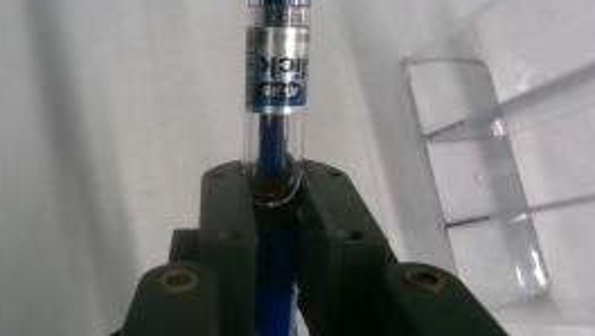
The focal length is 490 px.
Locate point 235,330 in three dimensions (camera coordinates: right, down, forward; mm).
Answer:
(-10, 25, 76)

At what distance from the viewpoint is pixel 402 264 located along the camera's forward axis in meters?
0.08

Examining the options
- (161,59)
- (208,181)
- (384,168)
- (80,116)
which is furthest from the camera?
(384,168)

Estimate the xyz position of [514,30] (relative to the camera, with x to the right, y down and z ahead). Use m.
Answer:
(0.080, -0.052, 0.197)

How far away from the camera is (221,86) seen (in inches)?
7.91

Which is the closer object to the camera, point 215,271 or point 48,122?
point 215,271

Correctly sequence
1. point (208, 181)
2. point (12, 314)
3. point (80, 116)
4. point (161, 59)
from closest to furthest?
1. point (208, 181)
2. point (12, 314)
3. point (80, 116)
4. point (161, 59)

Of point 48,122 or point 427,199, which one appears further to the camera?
point 427,199

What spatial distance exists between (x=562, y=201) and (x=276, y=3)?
0.797ft

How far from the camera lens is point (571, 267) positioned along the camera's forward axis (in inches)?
10.70

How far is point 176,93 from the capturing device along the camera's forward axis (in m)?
0.19

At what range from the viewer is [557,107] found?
0.18 metres

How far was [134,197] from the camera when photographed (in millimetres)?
173

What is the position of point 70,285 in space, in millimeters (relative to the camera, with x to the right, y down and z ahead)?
(-76, 40, 155)

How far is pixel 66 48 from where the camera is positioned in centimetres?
17.4

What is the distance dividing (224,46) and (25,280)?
0.12 metres

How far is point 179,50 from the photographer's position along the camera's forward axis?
196 millimetres

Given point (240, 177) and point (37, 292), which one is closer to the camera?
point (240, 177)

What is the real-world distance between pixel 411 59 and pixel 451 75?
1.02 inches

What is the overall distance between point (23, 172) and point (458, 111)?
0.671 ft

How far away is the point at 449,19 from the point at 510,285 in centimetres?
13.9

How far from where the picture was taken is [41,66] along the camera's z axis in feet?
0.55
